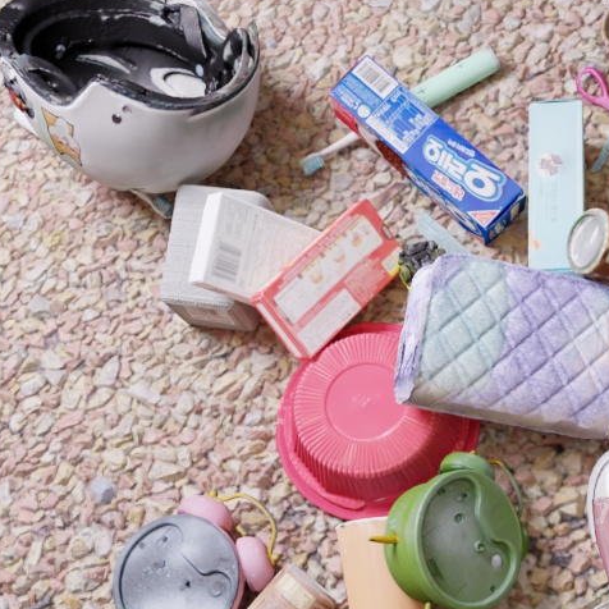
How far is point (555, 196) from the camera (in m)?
1.056
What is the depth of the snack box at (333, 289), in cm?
107.7
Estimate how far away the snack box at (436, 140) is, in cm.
111.3
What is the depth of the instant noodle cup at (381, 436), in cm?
105.9
